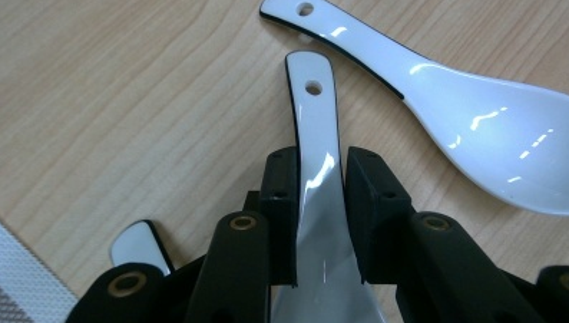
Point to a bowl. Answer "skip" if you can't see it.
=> skip
Can you tell how far the point at (563,185) is from the camera?
=> 92 millimeters
